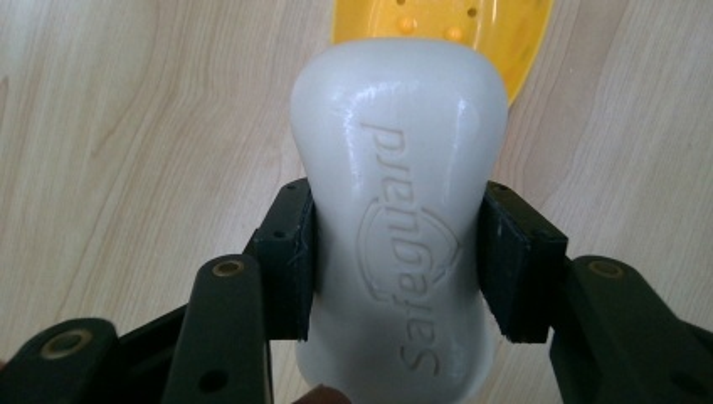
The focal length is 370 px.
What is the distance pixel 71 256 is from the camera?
0.19 meters

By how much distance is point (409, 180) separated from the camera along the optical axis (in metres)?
0.07

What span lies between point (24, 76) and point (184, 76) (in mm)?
83

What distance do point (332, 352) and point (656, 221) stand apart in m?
0.18

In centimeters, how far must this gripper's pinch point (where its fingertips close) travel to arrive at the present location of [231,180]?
10.3

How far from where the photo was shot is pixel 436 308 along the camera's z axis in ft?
0.23

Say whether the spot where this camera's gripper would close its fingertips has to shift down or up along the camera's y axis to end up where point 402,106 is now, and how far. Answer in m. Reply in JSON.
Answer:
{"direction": "up", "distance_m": 0.019}

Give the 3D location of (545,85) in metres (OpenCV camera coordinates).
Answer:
(0.091, -0.057, 0.175)

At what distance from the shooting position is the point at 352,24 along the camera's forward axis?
0.17m

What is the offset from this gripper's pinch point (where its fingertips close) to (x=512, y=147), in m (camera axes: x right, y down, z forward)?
(0.066, -0.029, 0.066)

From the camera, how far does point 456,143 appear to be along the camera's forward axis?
0.222 feet

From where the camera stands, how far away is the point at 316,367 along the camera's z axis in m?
0.09

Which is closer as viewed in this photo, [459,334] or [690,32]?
[459,334]

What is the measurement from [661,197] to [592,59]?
0.07 meters

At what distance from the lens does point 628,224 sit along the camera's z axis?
0.18 m

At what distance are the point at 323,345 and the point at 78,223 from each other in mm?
175

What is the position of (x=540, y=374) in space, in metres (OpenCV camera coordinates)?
(0.093, 0.087, 0.183)

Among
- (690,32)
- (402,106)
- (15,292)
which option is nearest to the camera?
(402,106)

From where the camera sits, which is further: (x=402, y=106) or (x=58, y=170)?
(x=58, y=170)

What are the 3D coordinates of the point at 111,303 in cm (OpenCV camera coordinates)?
(-12.9, 5.3, 19.1)

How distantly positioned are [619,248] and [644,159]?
45 millimetres

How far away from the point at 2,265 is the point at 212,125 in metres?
0.14

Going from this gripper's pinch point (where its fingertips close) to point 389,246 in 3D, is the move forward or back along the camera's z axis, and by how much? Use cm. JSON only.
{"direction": "back", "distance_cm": 4.2}

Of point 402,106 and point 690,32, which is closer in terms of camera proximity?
point 402,106

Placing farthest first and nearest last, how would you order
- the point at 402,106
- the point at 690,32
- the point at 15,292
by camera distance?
the point at 15,292
the point at 690,32
the point at 402,106

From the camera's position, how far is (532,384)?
184 mm

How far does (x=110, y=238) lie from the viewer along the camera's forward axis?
0.618 ft
